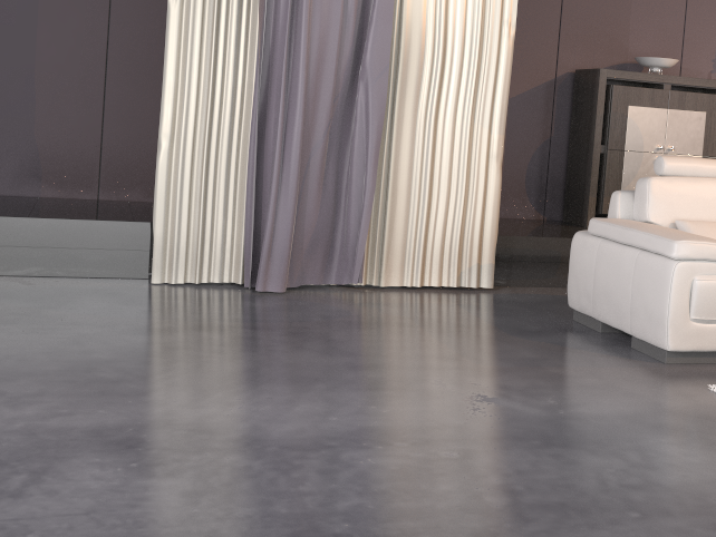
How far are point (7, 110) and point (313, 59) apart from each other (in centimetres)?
207

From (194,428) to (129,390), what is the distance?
1.41 feet

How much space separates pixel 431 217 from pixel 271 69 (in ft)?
4.00

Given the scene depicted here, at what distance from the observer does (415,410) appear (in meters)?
3.27

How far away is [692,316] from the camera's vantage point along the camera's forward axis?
13.4 ft

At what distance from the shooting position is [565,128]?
6842 mm

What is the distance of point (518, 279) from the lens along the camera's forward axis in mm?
5833

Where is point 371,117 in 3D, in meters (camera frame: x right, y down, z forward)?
(0.07, -0.79, 5.13)

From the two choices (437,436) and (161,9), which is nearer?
(437,436)

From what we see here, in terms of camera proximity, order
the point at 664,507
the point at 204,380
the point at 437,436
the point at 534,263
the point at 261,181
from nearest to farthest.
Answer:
the point at 664,507, the point at 437,436, the point at 204,380, the point at 261,181, the point at 534,263

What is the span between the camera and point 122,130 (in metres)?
6.10

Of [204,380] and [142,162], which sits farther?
[142,162]

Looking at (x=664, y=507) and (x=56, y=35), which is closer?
(x=664, y=507)

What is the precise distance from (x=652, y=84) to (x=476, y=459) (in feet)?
14.9

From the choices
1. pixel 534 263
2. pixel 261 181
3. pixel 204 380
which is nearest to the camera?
pixel 204 380

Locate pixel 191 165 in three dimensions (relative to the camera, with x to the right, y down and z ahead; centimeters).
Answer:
(-85, -53, 509)

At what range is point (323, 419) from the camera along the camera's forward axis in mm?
3124

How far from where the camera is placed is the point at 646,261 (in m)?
4.23

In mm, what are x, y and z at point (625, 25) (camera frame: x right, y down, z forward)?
(1905, -1732, 6823)

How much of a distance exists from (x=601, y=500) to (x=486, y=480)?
1.00ft

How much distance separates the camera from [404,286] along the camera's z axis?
18.3 feet

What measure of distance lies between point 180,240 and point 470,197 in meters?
1.60

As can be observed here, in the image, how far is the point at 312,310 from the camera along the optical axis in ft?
15.6
